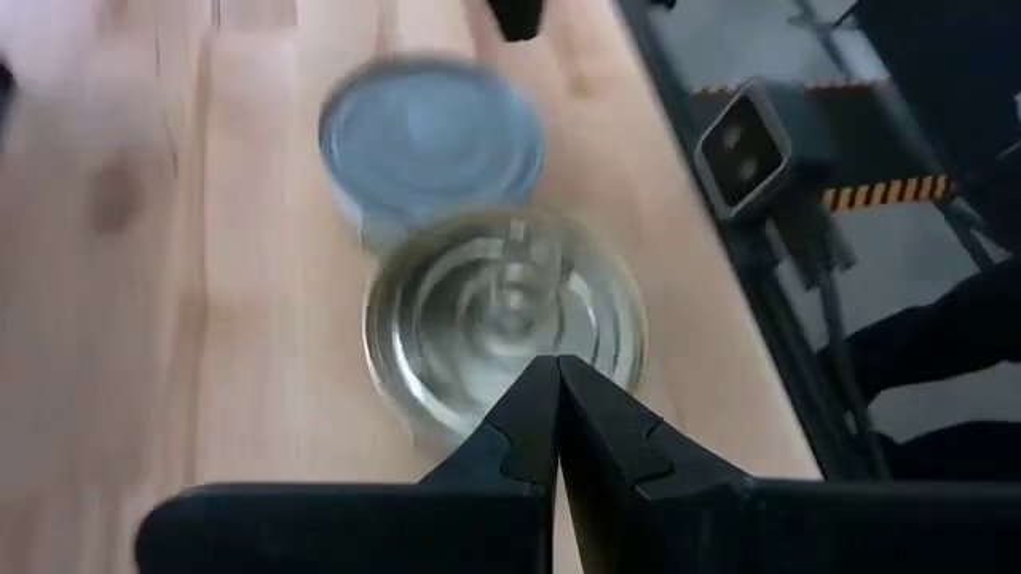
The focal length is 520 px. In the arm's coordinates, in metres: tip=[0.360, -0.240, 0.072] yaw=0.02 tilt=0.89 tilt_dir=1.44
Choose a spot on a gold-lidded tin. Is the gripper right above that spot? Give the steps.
Gold-lidded tin: pixel (501, 289)
Going straight down, the gripper lands at: (501, 461)
Error right in the picture ≈ -0.007 m
Error up in the picture ≈ 0.043 m
Picture right, in the arm's axes = (cos(yaw), sin(yaw)) = (cos(0.02), sin(0.02)) = (1.000, 0.020)
Picture up, in the arm's axes = (-sin(yaw), cos(yaw)) = (-0.020, 1.000)
Move = error right × picture right + error up × picture up = -0.007 × (1.000, 0.020) + 0.043 × (-0.020, 1.000) = (-0.008, 0.043) m
Target = tip + move = (0.360, -0.240) + (-0.008, 0.043) = (0.352, -0.197) m
Length of the move = √((-0.008)² + 0.043²) = 0.044 m
Lined up (within 0.02 m)? 0.044 ≥ 0.02, so no
